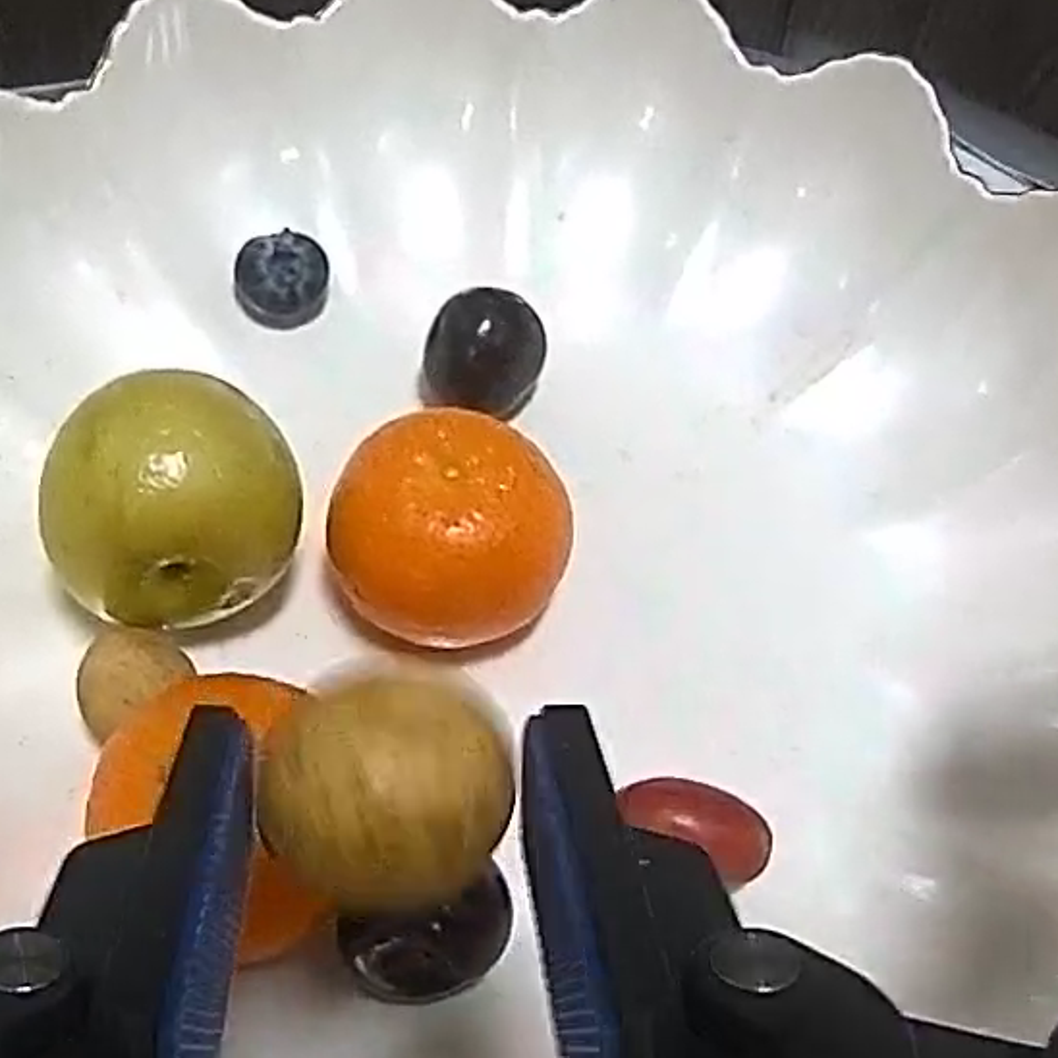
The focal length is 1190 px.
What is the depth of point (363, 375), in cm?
27.7
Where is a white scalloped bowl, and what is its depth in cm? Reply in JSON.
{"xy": [788, 205], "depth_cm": 27.5}
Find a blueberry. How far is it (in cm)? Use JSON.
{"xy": [280, 277], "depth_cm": 27.4}
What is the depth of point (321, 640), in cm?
22.8
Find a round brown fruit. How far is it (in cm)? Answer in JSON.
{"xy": [383, 798], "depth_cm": 11.1}
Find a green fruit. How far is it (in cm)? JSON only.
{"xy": [170, 495], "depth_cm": 19.9}
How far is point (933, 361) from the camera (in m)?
0.255
